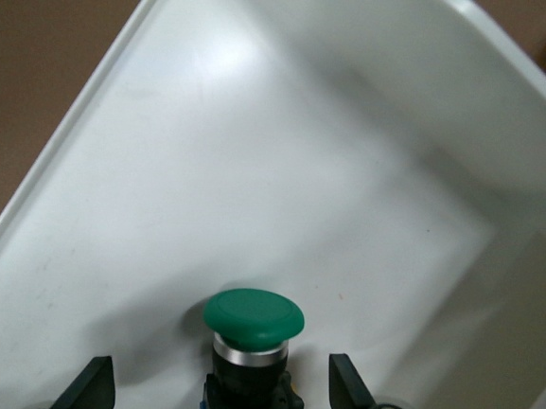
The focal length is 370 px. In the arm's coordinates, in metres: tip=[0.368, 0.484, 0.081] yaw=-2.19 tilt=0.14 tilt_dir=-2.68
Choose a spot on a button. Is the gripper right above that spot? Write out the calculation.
Button: pixel (254, 327)
Going straight down, the gripper lands at: (221, 362)
Error right in the picture ≈ 0.012 m
Error up in the picture ≈ 0.027 m
Picture right, in the arm's axes = (cos(yaw), sin(yaw)) = (cos(-2.19), sin(-2.19)) = (-0.580, -0.814)
Picture up, in the arm's axes = (-sin(yaw), cos(yaw)) = (0.814, -0.580)
Move = error right × picture right + error up × picture up = 0.012 × (-0.580, -0.814) + 0.027 × (0.814, -0.580) = (0.015, -0.025) m
New position = tip + move = (0.368, 0.484) + (0.015, -0.025) = (0.383, 0.459) m
Distance to move = √(0.015² + (-0.025)²) = 0.029 m
Lined up (within 0.02 m)? 0.029 ≥ 0.02, so no
